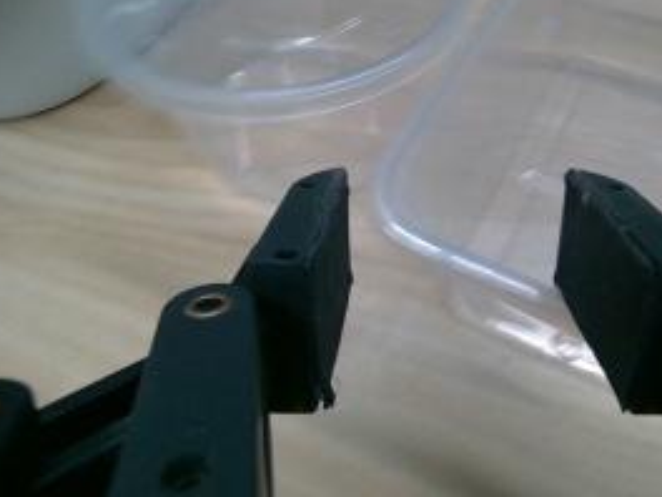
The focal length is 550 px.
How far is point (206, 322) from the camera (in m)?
0.066
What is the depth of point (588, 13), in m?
0.263
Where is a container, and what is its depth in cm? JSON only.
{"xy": [277, 3], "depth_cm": 26.7}
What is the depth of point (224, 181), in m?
0.203
